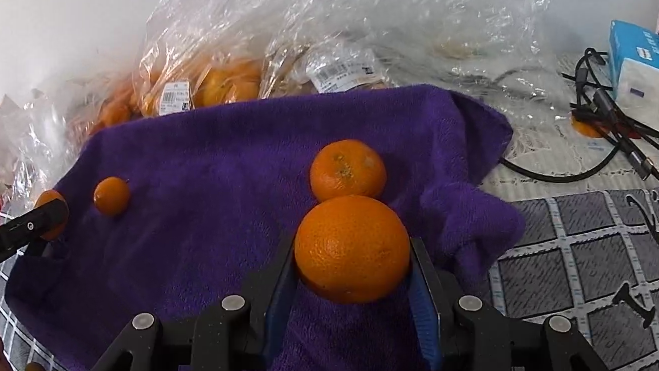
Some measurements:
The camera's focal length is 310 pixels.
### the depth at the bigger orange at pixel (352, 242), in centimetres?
9.5 centimetres

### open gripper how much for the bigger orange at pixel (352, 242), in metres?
0.039 metres

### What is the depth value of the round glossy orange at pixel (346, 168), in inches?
6.1 inches

